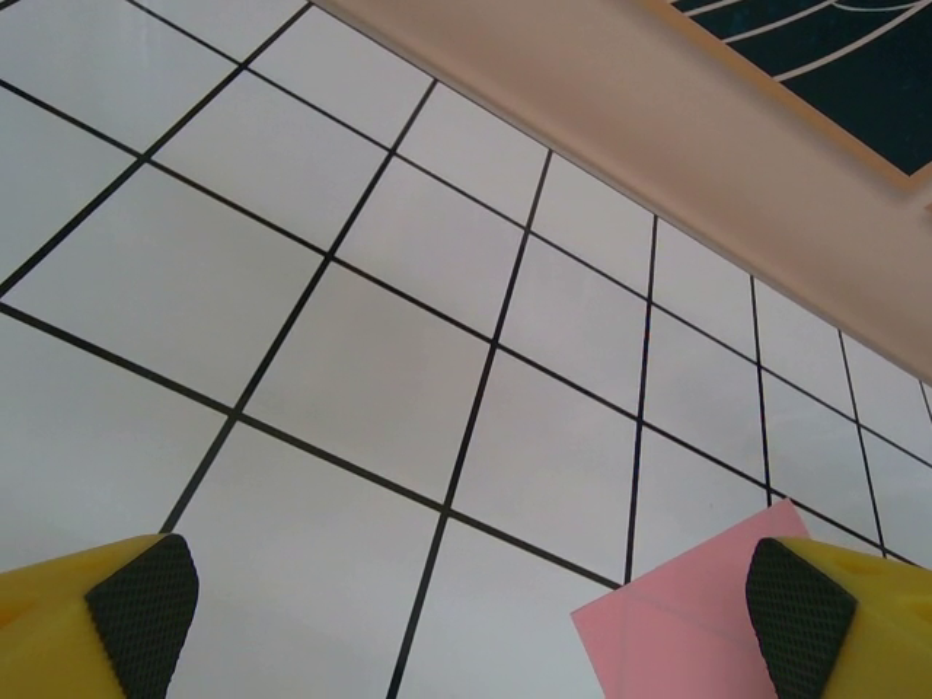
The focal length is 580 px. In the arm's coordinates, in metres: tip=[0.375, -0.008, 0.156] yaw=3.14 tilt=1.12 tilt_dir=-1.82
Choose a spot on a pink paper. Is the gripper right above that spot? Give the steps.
Pink paper: pixel (667, 637)
Going straight down, the gripper lands at: (284, 658)
Offset right in the picture ≈ 0.178 m
Offset up in the picture ≈ 0.017 m
Picture right, in the arm's axes = (cos(yaw), sin(yaw)) = (cos(3.14), sin(3.14)) = (-1.000, 0.002)
Picture up, in the arm's axes = (-sin(yaw), cos(yaw)) = (-0.002, -1.000)
Move = offset right × picture right + offset up × picture up = 0.178 × (-1.000, 0.002) + 0.017 × (-0.002, -1.000) = (-0.178, -0.017) m
Goal = tip + move = (0.375, -0.008) + (-0.178, -0.017) = (0.197, -0.025) m
Length of the move = √((-0.178)² + (-0.017)²) = 0.179 m
Lined up (within 0.02 m)? 0.179 ≥ 0.02, so no
